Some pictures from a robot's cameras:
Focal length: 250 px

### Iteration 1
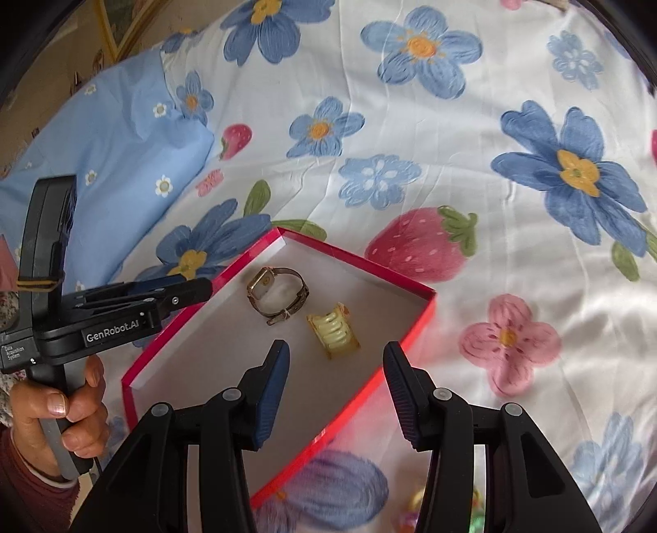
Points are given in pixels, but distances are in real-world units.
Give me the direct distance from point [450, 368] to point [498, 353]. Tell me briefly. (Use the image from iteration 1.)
Around 0.039 m.

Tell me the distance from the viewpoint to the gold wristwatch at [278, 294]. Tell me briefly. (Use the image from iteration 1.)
Somewhere near 0.253 m.


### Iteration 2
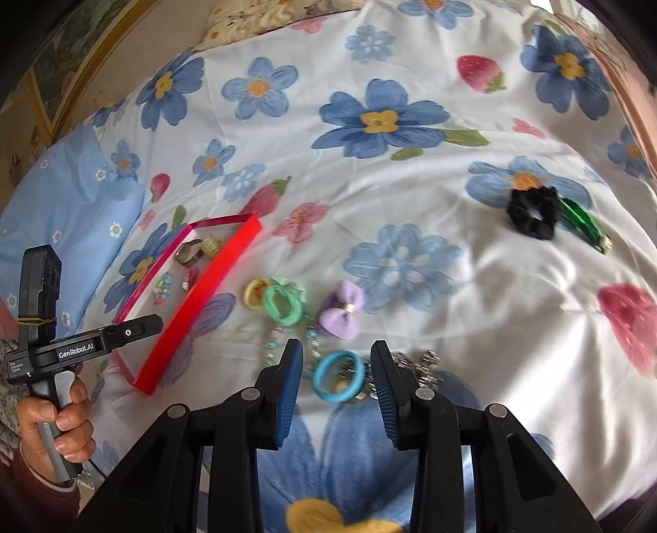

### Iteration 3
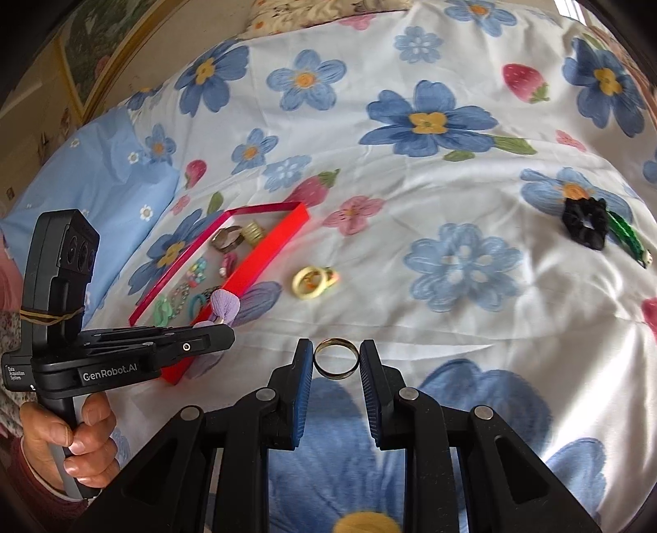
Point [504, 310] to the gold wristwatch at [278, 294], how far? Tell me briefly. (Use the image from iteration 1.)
Approximately 0.210 m.

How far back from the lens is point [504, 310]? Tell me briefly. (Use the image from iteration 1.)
Maybe 0.166 m.

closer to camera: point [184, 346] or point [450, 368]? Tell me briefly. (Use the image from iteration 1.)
Point [450, 368].

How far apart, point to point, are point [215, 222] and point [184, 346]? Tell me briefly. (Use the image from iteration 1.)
roughly 0.218 m

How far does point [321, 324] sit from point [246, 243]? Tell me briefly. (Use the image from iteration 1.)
About 0.194 m, straight-line.

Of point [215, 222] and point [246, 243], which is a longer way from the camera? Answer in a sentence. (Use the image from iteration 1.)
Point [215, 222] is deeper.

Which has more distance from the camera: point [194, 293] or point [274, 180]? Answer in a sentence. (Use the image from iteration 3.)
Point [274, 180], it's more distant.

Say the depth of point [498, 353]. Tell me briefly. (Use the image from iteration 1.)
About 0.150 m.

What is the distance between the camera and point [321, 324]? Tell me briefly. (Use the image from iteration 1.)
Estimated at 0.178 m.

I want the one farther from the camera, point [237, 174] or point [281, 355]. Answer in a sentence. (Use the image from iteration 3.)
Point [237, 174] is the farther one.

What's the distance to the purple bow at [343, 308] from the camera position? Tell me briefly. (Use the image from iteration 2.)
0.193 m or so.

